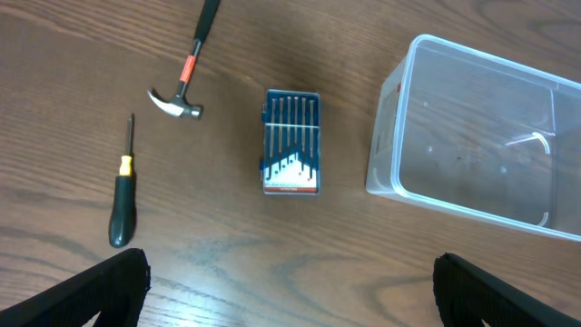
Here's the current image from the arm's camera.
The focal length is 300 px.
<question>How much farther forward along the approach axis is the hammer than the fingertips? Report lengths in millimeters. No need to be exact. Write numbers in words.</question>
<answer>two hundred seventy-five millimetres</answer>
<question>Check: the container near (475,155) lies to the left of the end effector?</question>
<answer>no</answer>
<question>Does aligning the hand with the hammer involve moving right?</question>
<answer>no</answer>
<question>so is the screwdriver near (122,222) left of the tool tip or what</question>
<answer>yes</answer>
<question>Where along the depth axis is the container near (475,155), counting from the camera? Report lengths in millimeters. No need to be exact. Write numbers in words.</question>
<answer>four hundred eighteen millimetres</answer>
